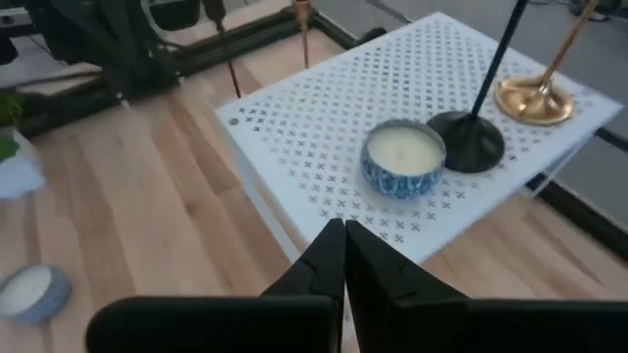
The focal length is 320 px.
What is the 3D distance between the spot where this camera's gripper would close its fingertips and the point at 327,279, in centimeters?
4.5

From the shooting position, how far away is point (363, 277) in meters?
0.08

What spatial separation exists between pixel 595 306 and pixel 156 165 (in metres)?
0.52

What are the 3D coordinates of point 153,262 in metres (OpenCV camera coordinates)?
(-0.195, 0.103, 0.388)

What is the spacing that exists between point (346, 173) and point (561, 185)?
0.33m

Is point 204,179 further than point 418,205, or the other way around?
point 204,179

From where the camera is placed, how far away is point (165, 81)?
58.1cm

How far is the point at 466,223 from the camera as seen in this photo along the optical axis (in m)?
0.23

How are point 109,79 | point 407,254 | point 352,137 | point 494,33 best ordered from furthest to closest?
1. point 494,33
2. point 109,79
3. point 352,137
4. point 407,254

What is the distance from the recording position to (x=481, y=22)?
85.44 inches

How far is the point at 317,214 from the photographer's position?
24.4 cm

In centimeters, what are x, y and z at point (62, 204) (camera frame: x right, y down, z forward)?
(-35.1, 3.7, 44.3)

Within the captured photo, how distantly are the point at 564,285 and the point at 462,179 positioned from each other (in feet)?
0.73

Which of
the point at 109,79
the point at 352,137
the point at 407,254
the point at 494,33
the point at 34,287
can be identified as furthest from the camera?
the point at 494,33

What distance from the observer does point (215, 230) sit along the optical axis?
41.1cm

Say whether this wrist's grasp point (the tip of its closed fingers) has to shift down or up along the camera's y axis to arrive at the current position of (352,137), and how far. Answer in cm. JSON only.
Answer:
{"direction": "up", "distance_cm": 5.5}

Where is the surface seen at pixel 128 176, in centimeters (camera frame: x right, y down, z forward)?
(-27.2, -0.2, 46.8)

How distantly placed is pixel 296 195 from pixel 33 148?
1.490ft

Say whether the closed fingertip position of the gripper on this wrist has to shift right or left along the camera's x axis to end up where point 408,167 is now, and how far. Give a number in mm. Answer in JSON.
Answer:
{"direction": "right", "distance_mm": 55}

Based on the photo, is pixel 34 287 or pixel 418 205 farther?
pixel 34 287

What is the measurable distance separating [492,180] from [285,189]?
6.53 inches

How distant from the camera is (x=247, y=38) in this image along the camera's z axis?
2.132 feet

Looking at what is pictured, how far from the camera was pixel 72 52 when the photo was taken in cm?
23.2

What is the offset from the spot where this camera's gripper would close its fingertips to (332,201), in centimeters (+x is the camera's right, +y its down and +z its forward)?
(0.4, 0.0, 14.1)

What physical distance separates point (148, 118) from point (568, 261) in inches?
24.94

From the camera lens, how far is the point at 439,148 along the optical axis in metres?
0.23
